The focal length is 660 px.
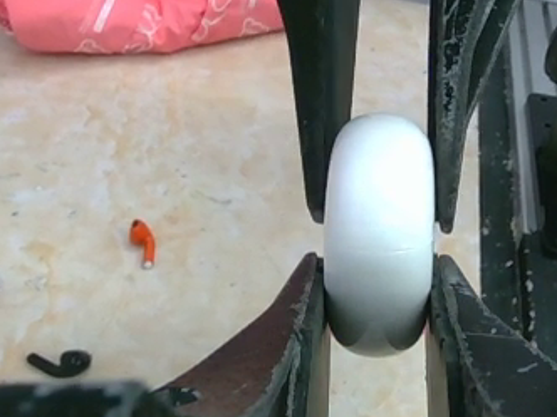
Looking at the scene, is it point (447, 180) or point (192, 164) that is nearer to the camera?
point (447, 180)

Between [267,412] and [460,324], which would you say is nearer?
[267,412]

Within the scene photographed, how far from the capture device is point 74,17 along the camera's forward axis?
54.1 cm

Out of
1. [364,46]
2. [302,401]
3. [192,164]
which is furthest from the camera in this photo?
[364,46]

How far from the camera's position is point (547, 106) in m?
0.56

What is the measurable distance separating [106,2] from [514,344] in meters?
0.53

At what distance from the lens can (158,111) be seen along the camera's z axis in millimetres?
535

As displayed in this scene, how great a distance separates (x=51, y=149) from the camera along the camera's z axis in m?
0.49

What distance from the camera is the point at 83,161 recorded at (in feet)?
1.60

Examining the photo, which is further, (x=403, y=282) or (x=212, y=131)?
(x=212, y=131)

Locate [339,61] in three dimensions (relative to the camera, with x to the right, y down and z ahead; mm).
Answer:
(13, -32, 139)

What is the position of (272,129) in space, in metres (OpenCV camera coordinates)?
(-0.003, -0.063, 0.525)

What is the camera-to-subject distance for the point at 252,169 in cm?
49.1

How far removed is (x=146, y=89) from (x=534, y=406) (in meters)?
0.52

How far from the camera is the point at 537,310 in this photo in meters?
0.41

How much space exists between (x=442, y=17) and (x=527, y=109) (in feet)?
1.55

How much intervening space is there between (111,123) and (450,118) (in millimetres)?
424

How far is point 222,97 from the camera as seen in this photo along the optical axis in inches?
21.78

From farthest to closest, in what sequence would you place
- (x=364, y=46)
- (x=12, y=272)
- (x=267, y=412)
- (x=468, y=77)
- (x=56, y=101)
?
(x=364, y=46) > (x=56, y=101) > (x=12, y=272) > (x=468, y=77) > (x=267, y=412)

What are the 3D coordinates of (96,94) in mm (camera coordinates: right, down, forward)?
(-142, -91, 544)

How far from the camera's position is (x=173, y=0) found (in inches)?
22.72

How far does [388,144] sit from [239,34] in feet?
1.69

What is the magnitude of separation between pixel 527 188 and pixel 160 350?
0.971 feet
